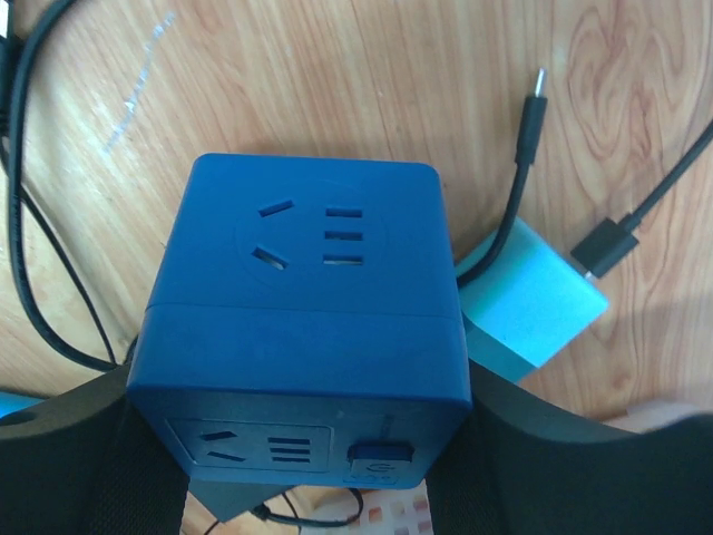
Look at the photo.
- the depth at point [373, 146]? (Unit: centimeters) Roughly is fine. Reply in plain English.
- From the lens, point [373, 146] is about 14 centimeters away.
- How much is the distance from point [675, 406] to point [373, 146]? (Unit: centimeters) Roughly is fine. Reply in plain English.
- The real-world distance between point [675, 406] and point [373, 146] is approximately 19 centimeters.
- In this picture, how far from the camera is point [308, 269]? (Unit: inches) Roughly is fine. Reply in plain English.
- Relative to the camera, point [308, 269] sits at a depth of 4 inches.
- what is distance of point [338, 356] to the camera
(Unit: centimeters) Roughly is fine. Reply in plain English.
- The camera is separated from point [338, 356] by 8 centimeters.
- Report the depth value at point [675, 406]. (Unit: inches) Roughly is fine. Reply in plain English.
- From the viewpoint of this photo, point [675, 406] is 9 inches away.
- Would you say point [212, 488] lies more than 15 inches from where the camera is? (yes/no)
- No.
